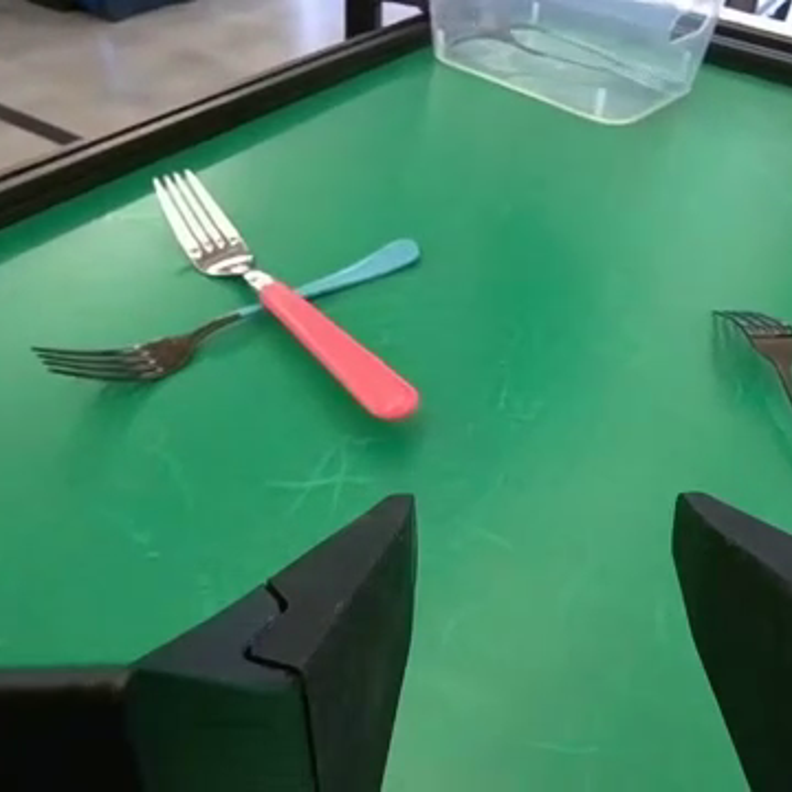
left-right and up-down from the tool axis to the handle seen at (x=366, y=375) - 54 millimetres left, 27 millimetres down
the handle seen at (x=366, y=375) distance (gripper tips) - 171 millimetres
